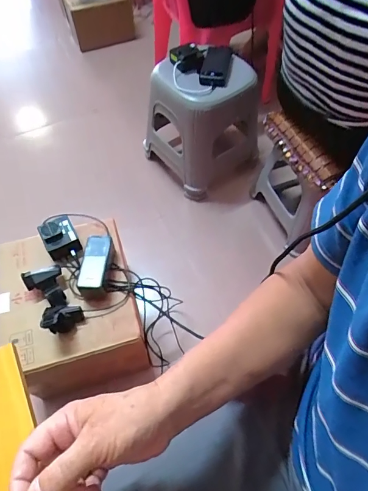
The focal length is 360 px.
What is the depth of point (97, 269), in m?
0.726
